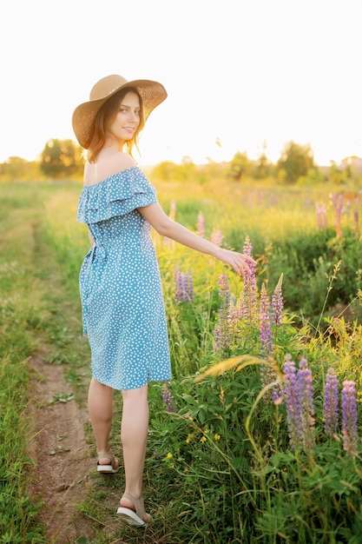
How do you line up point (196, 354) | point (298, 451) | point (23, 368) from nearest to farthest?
point (298, 451), point (196, 354), point (23, 368)

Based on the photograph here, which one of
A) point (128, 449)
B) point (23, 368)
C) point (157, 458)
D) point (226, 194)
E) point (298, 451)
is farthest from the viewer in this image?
point (226, 194)

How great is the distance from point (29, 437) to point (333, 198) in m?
4.69

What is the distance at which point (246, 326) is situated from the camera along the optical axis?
279cm

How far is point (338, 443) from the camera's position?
210cm

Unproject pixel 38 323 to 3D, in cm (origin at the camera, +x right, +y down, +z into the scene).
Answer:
(-160, 58, 568)

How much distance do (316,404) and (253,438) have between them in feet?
1.19

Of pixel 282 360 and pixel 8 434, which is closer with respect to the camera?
pixel 282 360

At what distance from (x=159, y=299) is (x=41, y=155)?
57.9 m

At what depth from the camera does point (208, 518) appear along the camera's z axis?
2.42m

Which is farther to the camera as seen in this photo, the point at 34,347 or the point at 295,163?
the point at 295,163

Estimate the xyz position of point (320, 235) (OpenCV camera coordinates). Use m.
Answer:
(1.65, -0.43, 5.96)

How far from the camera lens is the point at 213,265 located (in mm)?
5109

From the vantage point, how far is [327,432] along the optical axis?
2.14 metres

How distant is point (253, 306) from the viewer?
9.28 feet

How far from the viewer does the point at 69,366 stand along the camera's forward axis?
4840mm

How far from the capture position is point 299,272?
18.2 ft

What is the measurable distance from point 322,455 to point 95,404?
4.37ft

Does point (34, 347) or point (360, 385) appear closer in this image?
point (360, 385)

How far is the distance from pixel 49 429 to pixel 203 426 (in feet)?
4.83

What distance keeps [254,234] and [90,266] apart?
4223mm

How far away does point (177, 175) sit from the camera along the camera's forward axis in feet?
70.2

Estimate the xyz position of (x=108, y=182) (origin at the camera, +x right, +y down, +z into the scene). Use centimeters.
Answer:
(-36, -45, 250)
